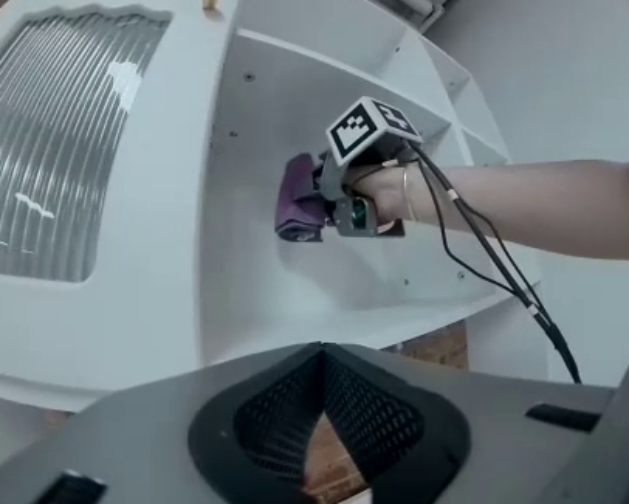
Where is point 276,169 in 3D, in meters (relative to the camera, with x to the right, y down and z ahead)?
(-0.077, -0.163, 0.446)

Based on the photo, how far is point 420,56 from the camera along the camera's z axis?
39.8 cm

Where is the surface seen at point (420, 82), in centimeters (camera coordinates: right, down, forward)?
(23.4, -36.9, 40.7)

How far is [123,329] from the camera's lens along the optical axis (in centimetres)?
10.6

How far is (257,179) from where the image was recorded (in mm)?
428

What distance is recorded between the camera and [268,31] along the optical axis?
1.286 feet

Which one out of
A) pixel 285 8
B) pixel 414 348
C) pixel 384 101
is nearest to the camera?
pixel 384 101

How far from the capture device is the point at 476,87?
0.533 meters

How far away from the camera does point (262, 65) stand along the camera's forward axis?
9.05 inches

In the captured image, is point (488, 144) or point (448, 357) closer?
point (488, 144)

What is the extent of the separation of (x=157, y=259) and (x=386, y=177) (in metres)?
0.221

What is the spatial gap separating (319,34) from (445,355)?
99.4cm

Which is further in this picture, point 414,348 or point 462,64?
point 462,64

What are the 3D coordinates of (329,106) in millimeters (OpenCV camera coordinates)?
(21, -217, 309)

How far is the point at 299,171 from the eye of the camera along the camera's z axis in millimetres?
346

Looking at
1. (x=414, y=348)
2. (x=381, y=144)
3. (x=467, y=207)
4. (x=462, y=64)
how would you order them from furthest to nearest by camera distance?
(x=462, y=64)
(x=414, y=348)
(x=381, y=144)
(x=467, y=207)

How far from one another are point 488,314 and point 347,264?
1.500ft

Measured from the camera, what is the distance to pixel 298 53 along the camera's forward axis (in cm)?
21.7

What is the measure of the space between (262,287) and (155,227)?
11.49 inches

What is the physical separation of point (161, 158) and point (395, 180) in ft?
0.693

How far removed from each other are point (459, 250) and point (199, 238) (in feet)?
1.298

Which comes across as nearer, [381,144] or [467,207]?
[467,207]

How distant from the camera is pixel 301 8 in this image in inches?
13.68
